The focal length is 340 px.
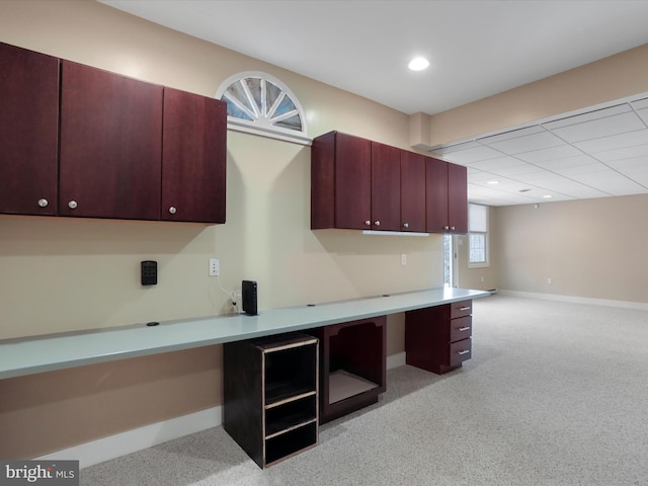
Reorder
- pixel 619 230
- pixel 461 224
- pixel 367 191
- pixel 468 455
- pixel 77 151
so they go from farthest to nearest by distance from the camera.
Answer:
pixel 619 230 > pixel 461 224 > pixel 367 191 > pixel 468 455 > pixel 77 151

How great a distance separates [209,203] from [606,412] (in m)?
3.48

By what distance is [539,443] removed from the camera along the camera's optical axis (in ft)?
7.47

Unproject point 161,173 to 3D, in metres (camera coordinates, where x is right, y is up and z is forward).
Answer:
(-0.97, 0.41, 2.02)

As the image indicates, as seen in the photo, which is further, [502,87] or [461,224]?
[461,224]

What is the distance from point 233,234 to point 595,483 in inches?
107

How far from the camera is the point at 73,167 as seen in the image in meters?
1.76

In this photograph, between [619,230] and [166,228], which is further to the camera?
[619,230]

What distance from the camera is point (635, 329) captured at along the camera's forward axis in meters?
5.50

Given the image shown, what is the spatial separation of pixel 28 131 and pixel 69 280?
85 cm

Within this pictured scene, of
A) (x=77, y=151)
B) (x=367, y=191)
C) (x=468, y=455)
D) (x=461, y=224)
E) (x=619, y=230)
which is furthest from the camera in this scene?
(x=619, y=230)

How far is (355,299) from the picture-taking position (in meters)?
3.35

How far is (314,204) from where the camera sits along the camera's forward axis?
9.87ft

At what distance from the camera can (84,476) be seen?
6.39 ft

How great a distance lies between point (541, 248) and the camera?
28.4 feet

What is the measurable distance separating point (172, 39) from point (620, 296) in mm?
9537

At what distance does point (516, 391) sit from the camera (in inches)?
123

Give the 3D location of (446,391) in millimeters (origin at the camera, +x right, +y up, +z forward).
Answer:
(1113, -1353, 3104)

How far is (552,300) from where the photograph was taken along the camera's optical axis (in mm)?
8383

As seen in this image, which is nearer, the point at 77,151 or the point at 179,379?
the point at 77,151

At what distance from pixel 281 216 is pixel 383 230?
95 centimetres

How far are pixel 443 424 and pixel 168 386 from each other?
2.00 meters

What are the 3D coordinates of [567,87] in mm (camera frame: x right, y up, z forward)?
(2089, 1334, 2920)
